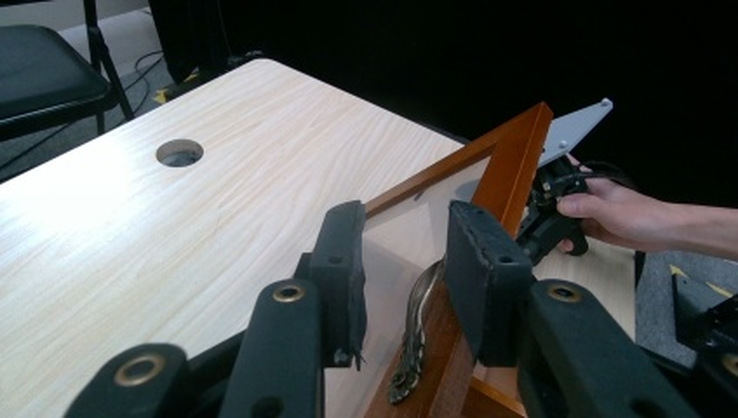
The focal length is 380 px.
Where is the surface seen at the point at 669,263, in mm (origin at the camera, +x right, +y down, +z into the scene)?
(1208, 219, 1508)

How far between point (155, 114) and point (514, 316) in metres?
0.506

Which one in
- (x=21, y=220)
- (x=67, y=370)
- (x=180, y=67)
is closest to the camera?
(x=67, y=370)

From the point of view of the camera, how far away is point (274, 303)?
2.71 inches

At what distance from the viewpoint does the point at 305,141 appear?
1.589ft

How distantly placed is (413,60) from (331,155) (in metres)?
0.529

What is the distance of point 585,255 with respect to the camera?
444 mm

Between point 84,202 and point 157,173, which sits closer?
point 84,202

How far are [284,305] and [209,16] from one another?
141.0 cm

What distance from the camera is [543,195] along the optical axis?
1.176ft

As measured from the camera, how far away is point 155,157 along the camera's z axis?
41.7 centimetres

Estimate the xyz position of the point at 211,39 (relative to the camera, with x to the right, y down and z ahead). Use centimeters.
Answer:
(-53.2, -57.4, 126.7)

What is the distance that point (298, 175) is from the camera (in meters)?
0.441

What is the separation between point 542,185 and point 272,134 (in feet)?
1.055

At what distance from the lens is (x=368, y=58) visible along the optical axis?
97.3 centimetres

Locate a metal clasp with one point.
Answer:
[413, 337]

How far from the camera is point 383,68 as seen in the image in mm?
957

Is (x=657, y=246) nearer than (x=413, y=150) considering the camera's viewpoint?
Yes
